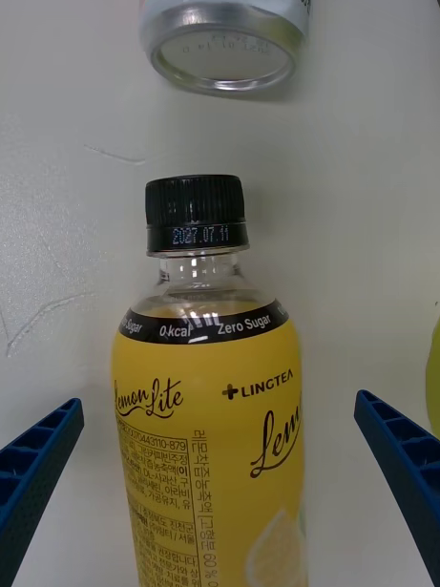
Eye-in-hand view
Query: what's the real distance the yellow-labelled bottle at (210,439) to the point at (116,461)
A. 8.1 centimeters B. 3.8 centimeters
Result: A.
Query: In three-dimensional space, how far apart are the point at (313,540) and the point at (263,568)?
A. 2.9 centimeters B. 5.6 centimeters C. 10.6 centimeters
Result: C.
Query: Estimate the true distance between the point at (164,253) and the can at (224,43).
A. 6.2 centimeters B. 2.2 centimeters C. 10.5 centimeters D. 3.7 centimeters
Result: A.
